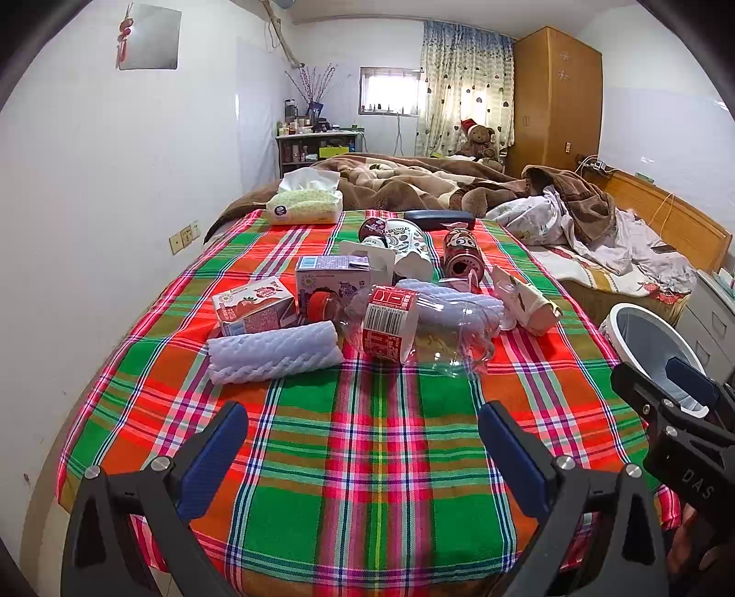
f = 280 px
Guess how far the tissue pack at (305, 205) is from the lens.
0.484 meters

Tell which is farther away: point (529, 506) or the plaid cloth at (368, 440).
The plaid cloth at (368, 440)

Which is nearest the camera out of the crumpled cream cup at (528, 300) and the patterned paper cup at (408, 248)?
The crumpled cream cup

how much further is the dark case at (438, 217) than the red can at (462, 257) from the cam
0.175 meters

